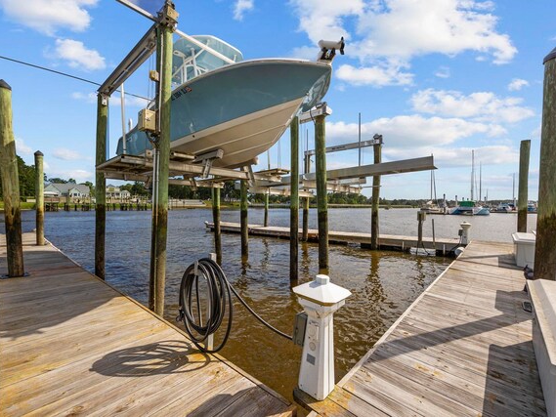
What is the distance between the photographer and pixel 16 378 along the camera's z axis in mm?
2866

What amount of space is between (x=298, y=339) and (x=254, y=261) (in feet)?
35.6

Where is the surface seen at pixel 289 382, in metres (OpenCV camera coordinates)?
(0.18, 2.77, 4.27)

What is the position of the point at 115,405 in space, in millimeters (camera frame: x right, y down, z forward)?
(-1519, 1845, 2502)

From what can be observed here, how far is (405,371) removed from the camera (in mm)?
3028

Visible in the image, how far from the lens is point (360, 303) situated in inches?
305

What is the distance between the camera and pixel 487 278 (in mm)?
6717

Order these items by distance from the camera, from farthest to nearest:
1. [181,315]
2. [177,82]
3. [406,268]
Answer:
1. [406,268]
2. [177,82]
3. [181,315]

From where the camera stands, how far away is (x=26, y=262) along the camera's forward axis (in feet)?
27.3

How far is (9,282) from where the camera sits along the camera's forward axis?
6.20 m

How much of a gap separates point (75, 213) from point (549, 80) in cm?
6825

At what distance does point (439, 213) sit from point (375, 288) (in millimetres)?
72658

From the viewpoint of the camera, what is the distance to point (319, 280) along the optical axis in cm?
250

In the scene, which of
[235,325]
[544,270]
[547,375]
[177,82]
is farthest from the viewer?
[177,82]

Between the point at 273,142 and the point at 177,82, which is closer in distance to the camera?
the point at 273,142

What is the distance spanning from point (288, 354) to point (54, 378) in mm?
3513

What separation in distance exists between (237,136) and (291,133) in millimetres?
4173

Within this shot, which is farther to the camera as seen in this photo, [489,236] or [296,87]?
[489,236]

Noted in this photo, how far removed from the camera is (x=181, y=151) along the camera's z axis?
8.18 m

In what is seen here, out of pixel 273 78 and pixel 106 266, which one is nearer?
pixel 273 78

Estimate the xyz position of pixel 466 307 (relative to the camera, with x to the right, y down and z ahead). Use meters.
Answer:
(3.42, 1.79, 4.86)

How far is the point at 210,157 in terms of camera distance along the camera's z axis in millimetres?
7725

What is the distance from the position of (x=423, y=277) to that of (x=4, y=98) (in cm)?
1374
